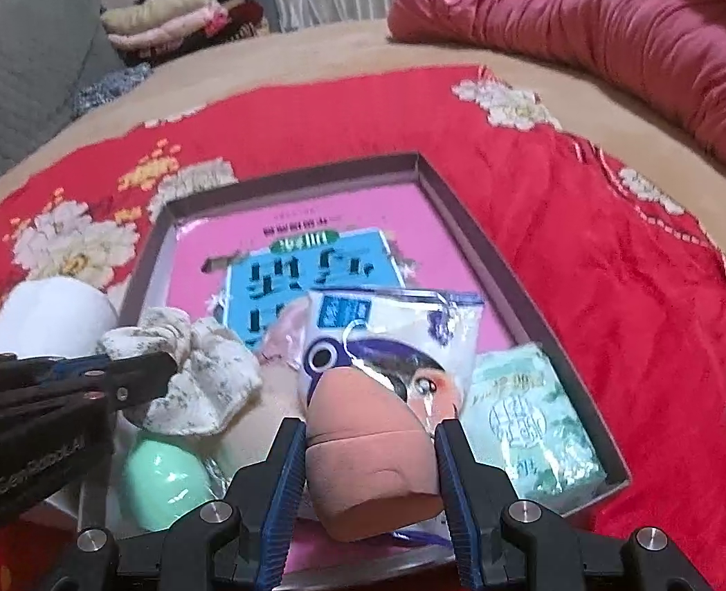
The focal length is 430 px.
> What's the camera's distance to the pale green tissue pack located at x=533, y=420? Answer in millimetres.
The depth is 157 millimetres.
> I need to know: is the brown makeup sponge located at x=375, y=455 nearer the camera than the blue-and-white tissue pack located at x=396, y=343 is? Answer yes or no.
Yes.
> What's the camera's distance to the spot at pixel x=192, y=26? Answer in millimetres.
1482 millimetres, roughly.
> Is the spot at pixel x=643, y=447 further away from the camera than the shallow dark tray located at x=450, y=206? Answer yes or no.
No.
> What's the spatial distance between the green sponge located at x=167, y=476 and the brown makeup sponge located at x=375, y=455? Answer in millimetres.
Somewhere around 91 millimetres.
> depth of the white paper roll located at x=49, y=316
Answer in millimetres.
Roughly 184 millimetres from the viewpoint.
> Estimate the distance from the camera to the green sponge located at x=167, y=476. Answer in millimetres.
The camera is 140 millimetres from the green sponge located at x=167, y=476.
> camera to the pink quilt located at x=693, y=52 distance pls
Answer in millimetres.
Close to 363 millimetres.
